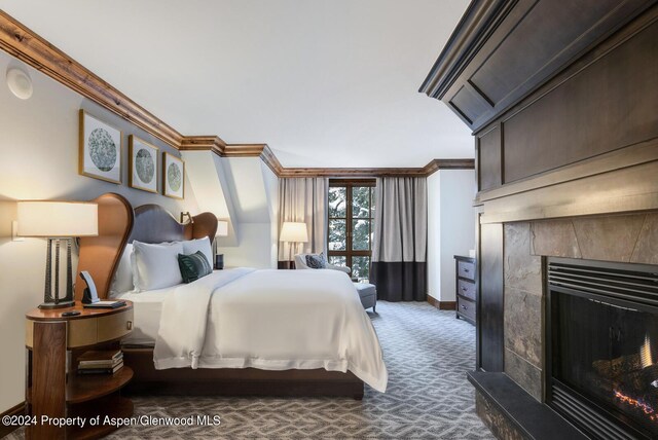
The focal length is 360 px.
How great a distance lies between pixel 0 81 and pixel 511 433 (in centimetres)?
350

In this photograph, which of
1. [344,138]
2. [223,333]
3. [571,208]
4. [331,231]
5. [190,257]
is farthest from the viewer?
[331,231]

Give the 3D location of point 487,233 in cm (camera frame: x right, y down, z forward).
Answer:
(112, 10, 258)

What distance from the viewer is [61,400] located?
201 centimetres

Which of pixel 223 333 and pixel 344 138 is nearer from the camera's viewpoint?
pixel 223 333

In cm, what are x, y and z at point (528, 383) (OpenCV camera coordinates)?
(113, 92, 205)

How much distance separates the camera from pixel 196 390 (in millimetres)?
2684

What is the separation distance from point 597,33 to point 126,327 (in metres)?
2.92

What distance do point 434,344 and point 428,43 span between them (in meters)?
2.99

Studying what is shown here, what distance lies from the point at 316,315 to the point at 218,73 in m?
1.93

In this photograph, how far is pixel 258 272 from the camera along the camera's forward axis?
12.8ft

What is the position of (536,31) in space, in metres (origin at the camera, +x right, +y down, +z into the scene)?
(0.95, -0.87, 1.68)

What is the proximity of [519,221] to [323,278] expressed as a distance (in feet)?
5.91

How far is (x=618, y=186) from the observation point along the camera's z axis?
1307 millimetres

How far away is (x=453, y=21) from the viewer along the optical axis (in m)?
2.06

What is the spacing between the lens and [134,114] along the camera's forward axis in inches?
138

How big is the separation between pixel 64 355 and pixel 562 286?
2.70m

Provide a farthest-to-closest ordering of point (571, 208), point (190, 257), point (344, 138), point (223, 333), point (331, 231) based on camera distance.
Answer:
point (331, 231) → point (344, 138) → point (190, 257) → point (223, 333) → point (571, 208)

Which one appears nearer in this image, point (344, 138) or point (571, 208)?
point (571, 208)

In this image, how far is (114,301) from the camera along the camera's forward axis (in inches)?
94.9

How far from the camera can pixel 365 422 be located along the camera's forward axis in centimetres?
231

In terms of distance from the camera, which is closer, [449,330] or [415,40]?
[415,40]

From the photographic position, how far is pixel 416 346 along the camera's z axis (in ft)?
12.6
